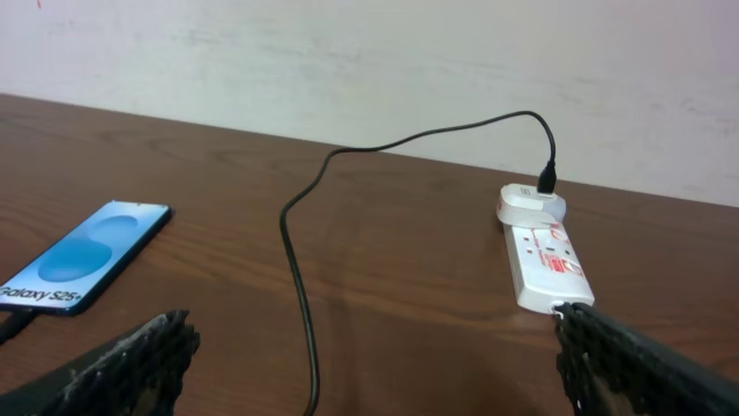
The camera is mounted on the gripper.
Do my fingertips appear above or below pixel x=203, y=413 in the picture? Above.
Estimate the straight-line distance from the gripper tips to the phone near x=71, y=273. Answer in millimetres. 342 millimeters.
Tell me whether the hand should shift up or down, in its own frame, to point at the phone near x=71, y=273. Down.
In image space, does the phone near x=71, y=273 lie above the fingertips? Yes.
